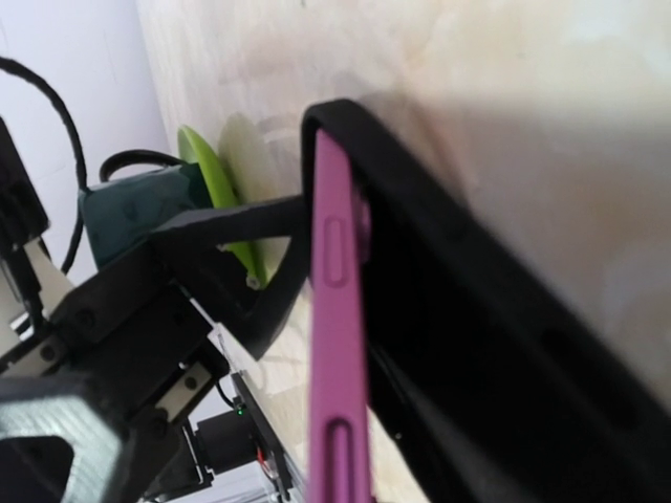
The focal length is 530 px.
Is the phone near x=333, y=313 set back farther from the camera than the case near x=451, y=284? Return a boolean. false
In terms of distance from the camera, by what margin does the surface at x=261, y=347 exceed the surface at x=625, y=315 (mm)? 142
How far back from the lens is the surface at x=106, y=416 (mm)? 94
please estimate depth for the surface at x=269, y=194
(Unit: mm) 246
is the surface at x=155, y=311 closer than 300 millimeters to the camera
Return a boolean. true
What's the range from the camera to the surface at x=194, y=449 (mm)? 534
the camera and the surface at x=114, y=162 more than 650 millimeters apart? Return a boolean. false
